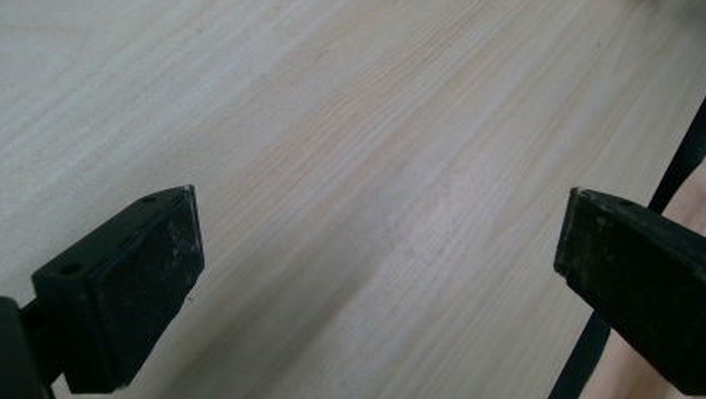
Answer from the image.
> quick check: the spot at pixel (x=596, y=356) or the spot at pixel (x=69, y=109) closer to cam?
Of the two, the spot at pixel (x=596, y=356) and the spot at pixel (x=69, y=109), the one nearest the camera is the spot at pixel (x=69, y=109).
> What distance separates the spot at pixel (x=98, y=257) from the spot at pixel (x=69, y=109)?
The real-world distance between the spot at pixel (x=98, y=257) and the spot at pixel (x=69, y=109) is approximately 3.6in.
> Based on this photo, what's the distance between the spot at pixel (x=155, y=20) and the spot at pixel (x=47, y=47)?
As the crow flies, the spot at pixel (x=155, y=20) to the spot at pixel (x=47, y=47) is 1.4in.
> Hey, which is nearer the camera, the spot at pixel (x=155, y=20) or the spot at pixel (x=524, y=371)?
Comparing the spot at pixel (x=155, y=20) with the spot at pixel (x=524, y=371), the nearer to the camera is the spot at pixel (x=155, y=20).
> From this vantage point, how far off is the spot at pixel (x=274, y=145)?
The distance between the lens and the spot at pixel (x=274, y=145) is 5.7in.
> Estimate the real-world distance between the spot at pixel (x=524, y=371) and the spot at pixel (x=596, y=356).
A string stretched from the spot at pixel (x=524, y=371) to the spot at pixel (x=596, y=356) would measure 1.8in.
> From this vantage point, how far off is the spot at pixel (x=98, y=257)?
The z-distance from the camera to the spot at pixel (x=98, y=257) is 2.4in.
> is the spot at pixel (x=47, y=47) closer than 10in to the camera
yes
